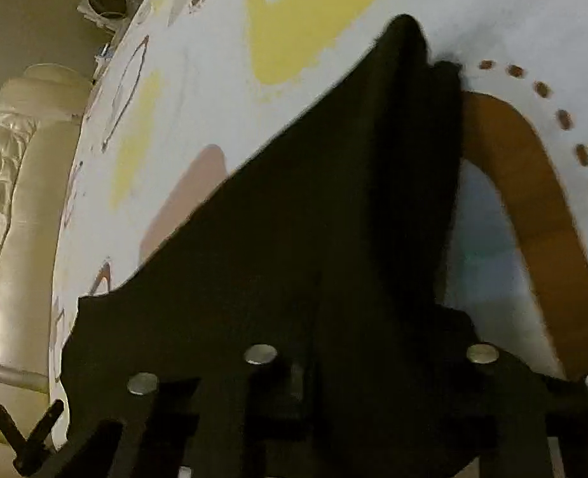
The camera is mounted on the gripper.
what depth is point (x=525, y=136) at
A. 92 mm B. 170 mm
A
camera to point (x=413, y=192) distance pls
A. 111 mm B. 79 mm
A
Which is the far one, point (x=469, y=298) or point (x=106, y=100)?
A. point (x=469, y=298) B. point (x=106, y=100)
B
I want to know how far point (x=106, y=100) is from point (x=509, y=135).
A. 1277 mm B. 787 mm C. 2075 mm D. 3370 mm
A
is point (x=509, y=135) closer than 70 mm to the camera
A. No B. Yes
A
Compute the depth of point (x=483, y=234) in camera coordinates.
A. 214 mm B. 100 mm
B
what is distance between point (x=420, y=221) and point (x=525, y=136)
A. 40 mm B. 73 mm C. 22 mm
A
